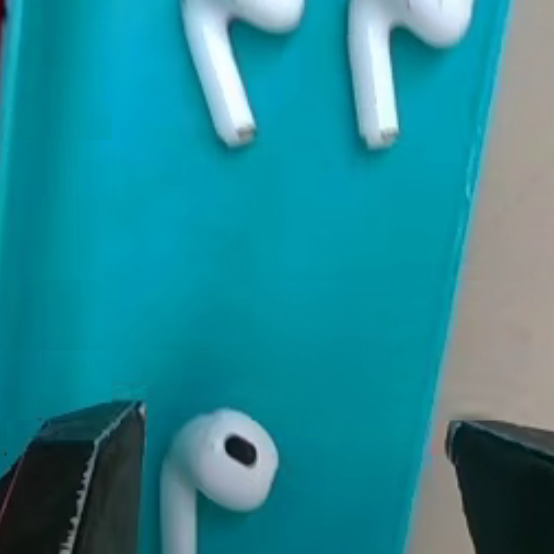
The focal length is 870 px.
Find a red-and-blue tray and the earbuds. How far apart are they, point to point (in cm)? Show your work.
Red-and-blue tray: pixel (228, 320), depth ≈ 14.2 cm
Earbuds: pixel (206, 480), depth ≈ 14.1 cm
Gap in the image plane ≈ 2.6 cm
Depth gap = 14.2 - 14.1 = 0.1 cm
Distance = √(gap in the image plane² + depth gap²) = √(2.6² + 0.1²) = 2.6 cm
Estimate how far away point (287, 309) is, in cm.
14.3
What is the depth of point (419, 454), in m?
0.15
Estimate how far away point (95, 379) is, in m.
0.14
